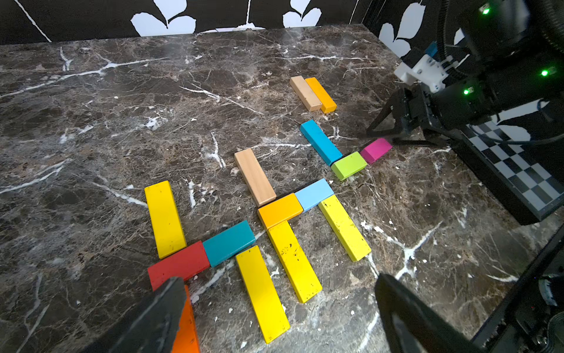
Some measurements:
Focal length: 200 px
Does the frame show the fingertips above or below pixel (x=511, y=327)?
above

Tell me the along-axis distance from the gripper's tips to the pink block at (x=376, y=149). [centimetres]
28.3

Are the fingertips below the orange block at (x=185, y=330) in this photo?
no

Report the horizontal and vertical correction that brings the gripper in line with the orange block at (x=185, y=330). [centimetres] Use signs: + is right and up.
-9.2, -13.5

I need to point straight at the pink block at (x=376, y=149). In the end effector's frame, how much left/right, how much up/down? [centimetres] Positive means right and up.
18.6, -4.4

